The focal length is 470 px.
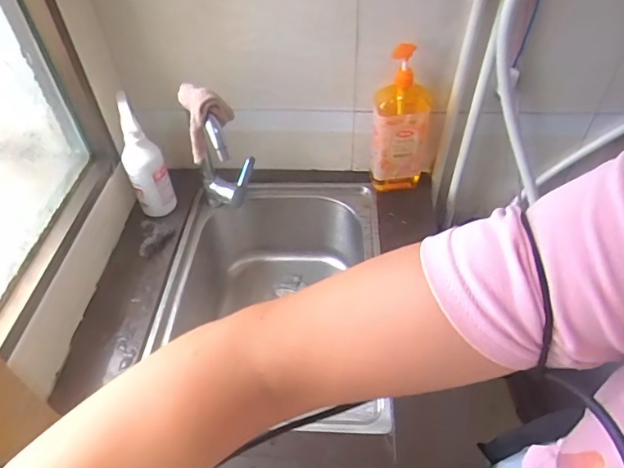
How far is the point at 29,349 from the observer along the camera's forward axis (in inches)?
28.11

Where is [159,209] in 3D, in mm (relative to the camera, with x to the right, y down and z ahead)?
(-302, -49, 919)

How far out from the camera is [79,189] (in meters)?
0.83

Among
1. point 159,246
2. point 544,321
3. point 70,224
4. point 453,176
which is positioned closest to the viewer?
point 544,321

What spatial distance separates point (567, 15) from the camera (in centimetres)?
74.6

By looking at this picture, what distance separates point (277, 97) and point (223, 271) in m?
0.41

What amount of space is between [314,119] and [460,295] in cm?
79.9

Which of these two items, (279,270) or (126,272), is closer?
(126,272)

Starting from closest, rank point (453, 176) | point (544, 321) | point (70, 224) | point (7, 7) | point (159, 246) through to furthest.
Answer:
point (544, 321), point (7, 7), point (70, 224), point (159, 246), point (453, 176)

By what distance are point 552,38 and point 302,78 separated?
1.432 ft

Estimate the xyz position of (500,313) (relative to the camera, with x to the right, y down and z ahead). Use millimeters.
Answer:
(80, 34, 196)

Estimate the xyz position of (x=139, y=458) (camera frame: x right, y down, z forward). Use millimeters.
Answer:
(-84, 109, 226)

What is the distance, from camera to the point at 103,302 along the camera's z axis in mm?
785

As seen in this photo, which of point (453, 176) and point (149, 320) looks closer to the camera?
point (149, 320)

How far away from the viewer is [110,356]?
73.0 centimetres

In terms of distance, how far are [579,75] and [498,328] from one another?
847mm

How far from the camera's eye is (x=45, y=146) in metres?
0.89

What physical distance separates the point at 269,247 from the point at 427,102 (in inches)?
18.46

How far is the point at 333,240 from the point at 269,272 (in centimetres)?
18.6

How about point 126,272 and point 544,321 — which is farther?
point 126,272

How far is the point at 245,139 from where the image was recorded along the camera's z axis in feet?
3.22

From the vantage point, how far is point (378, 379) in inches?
8.77

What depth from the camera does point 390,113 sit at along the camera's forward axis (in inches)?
34.24
